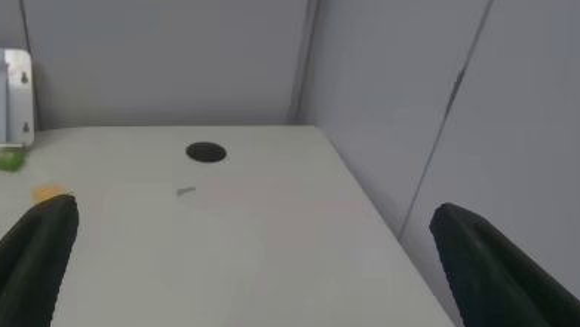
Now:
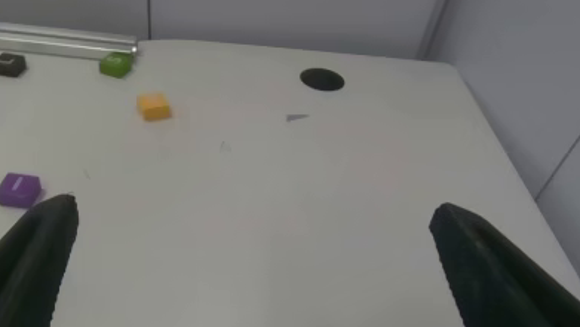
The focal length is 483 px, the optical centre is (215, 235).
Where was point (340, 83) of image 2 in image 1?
[223, 154]
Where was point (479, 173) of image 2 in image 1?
[350, 220]
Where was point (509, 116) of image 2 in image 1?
[368, 168]
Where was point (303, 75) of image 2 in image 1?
[188, 149]
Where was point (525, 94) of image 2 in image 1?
[376, 148]
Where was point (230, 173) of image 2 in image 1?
[129, 252]
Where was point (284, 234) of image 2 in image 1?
[185, 303]
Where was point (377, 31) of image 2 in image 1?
[250, 103]
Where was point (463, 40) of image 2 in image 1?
[323, 105]
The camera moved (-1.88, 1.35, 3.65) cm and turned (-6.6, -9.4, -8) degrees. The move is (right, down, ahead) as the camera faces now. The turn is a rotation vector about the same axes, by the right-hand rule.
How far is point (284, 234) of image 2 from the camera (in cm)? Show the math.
Same point in image 1: (185, 303)
Lens distortion: small
Without the rotation = (185, 303) rotated by (6.6, 9.4, 8) degrees = (259, 248)
Shift in x = 259 - 284 = -25 px
Pixels from centre = 259 - 215 = 44 px
Depth = (focal length * move right - pixels from centre * move ahead) / shift = (483 * (-1.88) - 44 * 3.65) / (-25) = (-908.04 - 160.6) / (-25) = -1068.64 / (-25) = 42.7 cm
